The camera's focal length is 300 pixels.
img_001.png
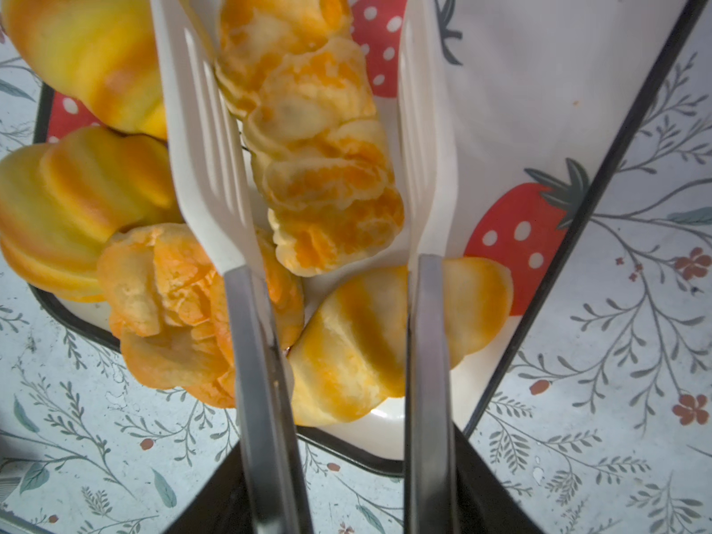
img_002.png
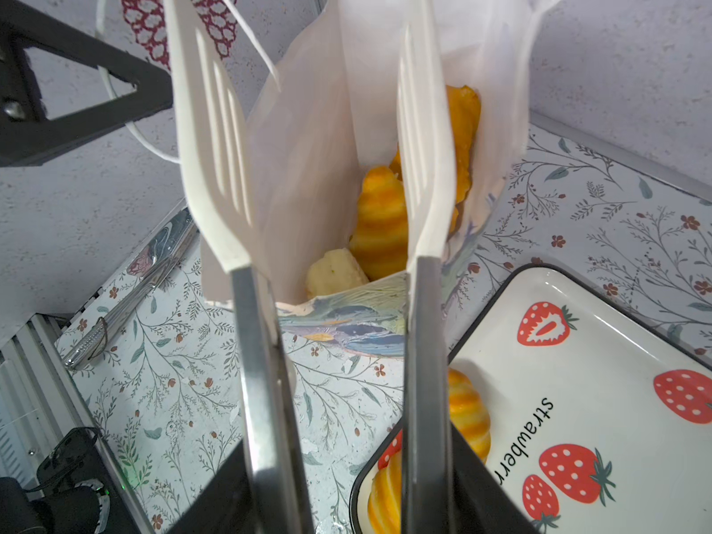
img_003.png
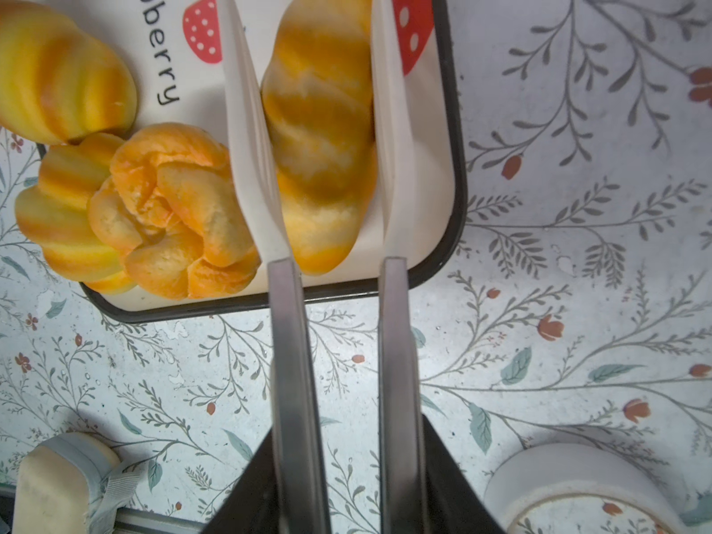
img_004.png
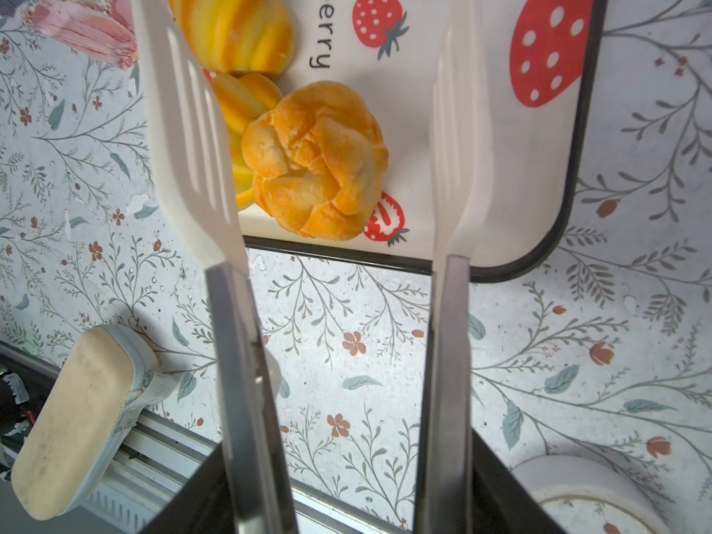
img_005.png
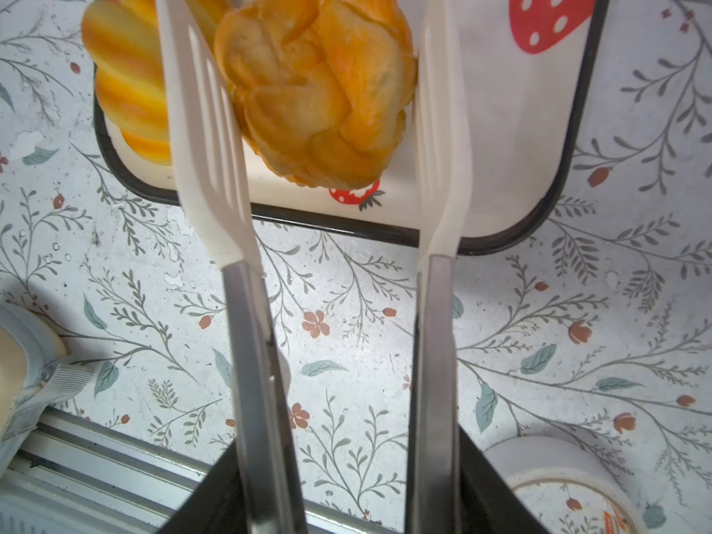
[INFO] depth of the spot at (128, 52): 13.1cm
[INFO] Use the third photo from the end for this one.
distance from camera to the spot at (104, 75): 16.5cm
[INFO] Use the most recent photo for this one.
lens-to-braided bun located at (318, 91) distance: 10.0cm
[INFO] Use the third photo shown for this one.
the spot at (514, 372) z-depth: 16.5cm
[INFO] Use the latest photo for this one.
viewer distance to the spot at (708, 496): 17.3cm
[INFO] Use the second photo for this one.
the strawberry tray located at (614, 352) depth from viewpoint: 32.7cm
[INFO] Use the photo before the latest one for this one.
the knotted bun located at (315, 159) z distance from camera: 17.0cm
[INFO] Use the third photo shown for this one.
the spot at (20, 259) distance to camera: 24.9cm
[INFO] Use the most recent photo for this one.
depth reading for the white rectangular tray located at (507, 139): 15.7cm
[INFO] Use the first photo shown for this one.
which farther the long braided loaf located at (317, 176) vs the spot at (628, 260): The spot at (628, 260)
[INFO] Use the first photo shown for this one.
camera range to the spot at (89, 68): 11.1cm
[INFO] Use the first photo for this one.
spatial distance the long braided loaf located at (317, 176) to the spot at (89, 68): 9.6cm
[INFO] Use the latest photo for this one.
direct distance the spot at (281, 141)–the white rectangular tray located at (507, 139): 12.2cm
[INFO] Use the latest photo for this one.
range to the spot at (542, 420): 18.0cm
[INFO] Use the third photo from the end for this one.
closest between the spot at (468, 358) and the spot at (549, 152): The spot at (549, 152)
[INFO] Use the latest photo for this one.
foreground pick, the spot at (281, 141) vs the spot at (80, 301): The spot at (281, 141)
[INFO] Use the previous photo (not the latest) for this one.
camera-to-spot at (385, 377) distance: 21.9cm
